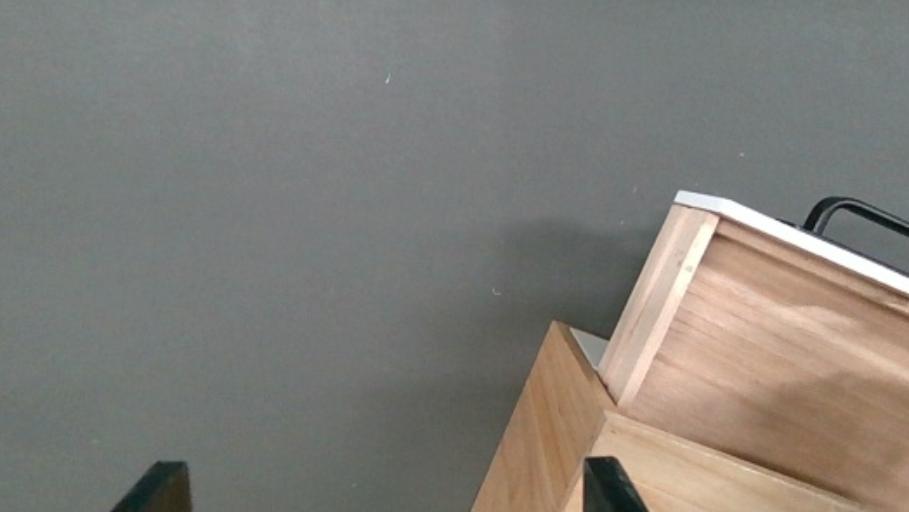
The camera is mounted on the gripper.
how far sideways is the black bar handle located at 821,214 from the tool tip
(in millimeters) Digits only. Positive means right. +254
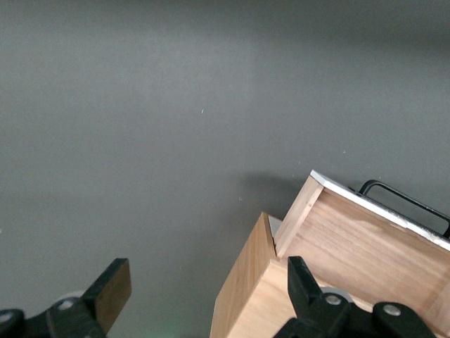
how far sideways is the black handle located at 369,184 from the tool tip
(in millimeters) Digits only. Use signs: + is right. +229
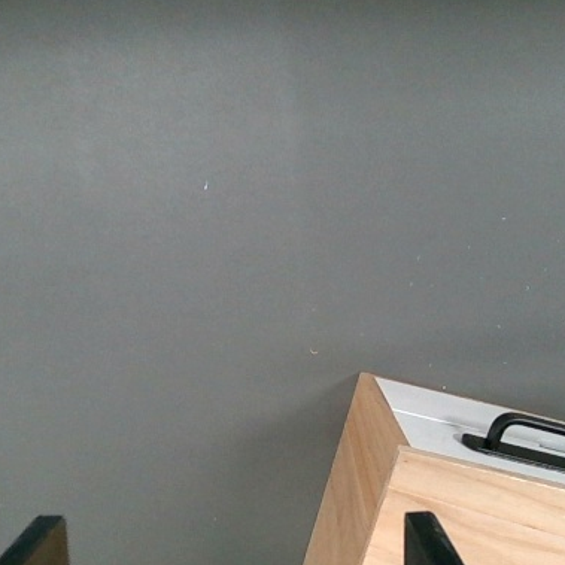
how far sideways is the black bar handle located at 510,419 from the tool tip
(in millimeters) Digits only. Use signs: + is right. +199
